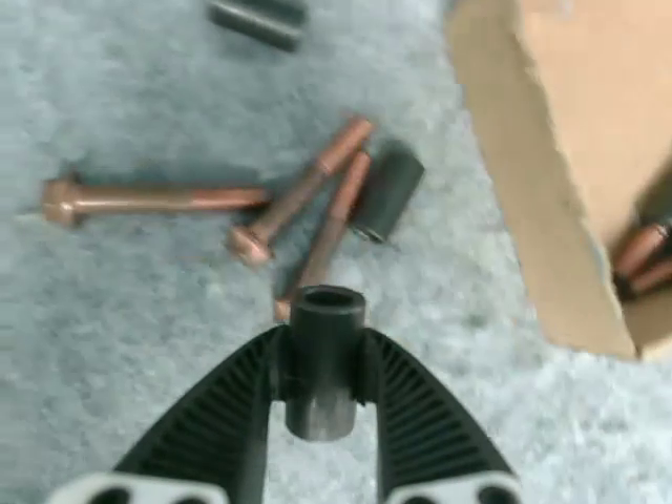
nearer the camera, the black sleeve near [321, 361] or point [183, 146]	The black sleeve near [321, 361]
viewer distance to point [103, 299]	170 mm
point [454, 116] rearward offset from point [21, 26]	40 mm
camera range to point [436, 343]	198 mm
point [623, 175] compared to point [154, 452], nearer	Point [154, 452]
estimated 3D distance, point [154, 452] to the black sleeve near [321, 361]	43 mm
